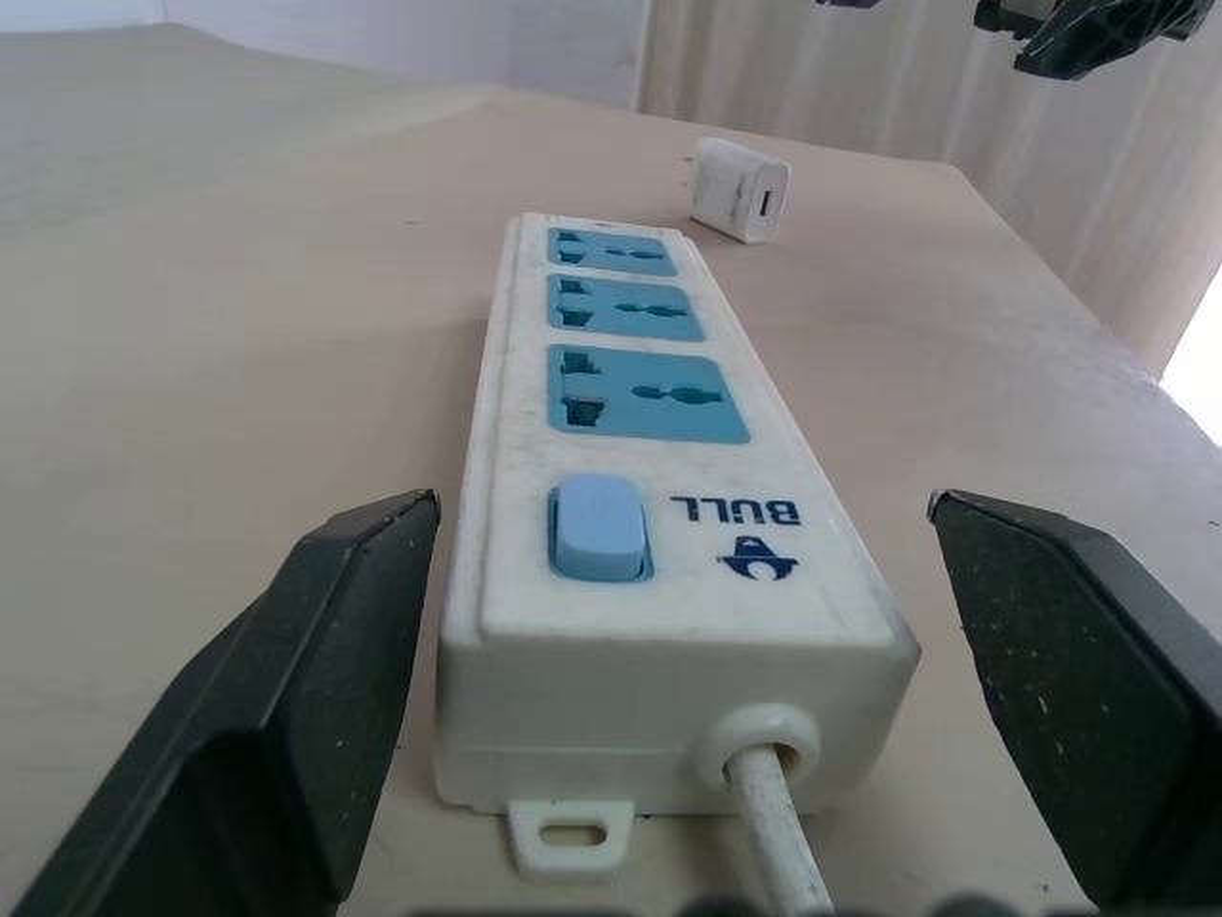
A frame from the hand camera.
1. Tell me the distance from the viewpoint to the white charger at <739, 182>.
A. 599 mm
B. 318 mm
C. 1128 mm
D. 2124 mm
B
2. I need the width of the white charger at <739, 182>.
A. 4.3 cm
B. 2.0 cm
A
